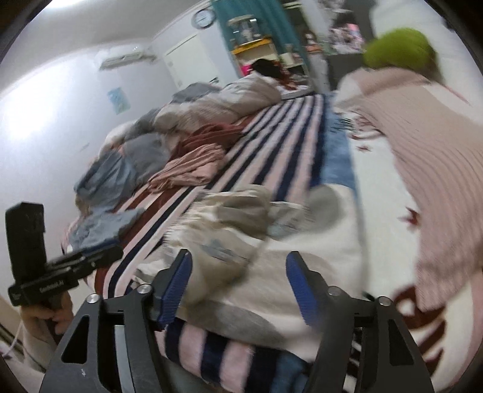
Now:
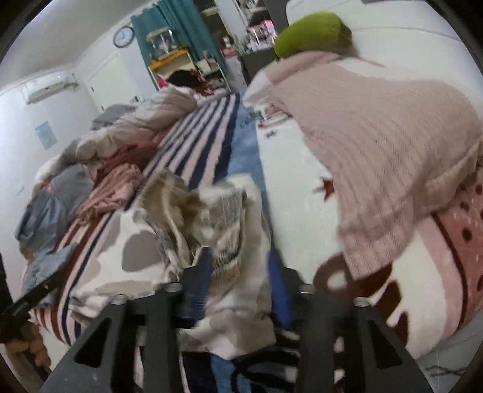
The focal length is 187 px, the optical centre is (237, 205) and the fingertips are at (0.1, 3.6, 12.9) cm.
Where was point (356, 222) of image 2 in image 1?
[432, 260]
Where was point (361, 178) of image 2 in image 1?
[444, 221]
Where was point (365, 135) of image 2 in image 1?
[453, 180]
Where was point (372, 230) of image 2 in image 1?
[443, 271]
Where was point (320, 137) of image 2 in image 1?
[412, 166]
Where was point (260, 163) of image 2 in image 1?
[354, 177]
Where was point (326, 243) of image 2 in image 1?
[403, 272]
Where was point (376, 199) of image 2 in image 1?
[452, 243]
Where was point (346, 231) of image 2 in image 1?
[422, 265]
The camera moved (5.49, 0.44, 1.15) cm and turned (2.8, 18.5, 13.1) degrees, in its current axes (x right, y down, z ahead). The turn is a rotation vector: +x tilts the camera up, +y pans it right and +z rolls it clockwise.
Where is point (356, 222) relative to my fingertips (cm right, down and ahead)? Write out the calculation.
Same point in image 1: (432, 260)
Lens distortion: too large to triangulate
Estimated depth ≈ 14.8 cm
Right of the camera ≈ 11.2 cm
Down from the camera ≈ 1.6 cm
Offset = (right, down, depth) − fingertips = (11.2, 1.6, 14.8) − (0.1, 3.6, 12.9) = (11.1, -2.0, 1.9) cm
Between the fingers? no
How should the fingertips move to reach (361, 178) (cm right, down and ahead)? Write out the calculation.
Same point in image 1: (444, 221)
Lens distortion: too large to triangulate
Estimated depth ≈ 15.9 cm
Right of the camera ≈ 12.7 cm
Down from the camera ≈ -2.8 cm
Offset = (right, down, depth) − fingertips = (12.7, -2.8, 15.9) − (0.1, 3.6, 12.9) = (12.6, -6.4, 3.0) cm
Between the fingers? no
